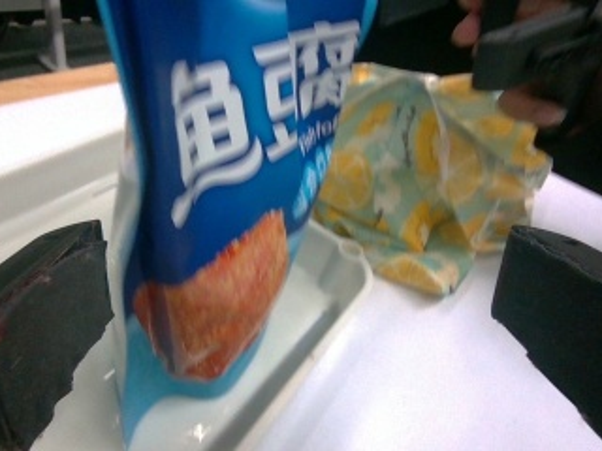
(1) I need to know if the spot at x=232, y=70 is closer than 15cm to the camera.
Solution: Yes.
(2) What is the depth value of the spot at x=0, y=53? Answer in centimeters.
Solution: Its depth is about 160.3cm.
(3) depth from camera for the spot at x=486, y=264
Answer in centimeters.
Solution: 34.7cm, roughly.
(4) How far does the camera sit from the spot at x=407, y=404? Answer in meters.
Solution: I'd say 0.230m.
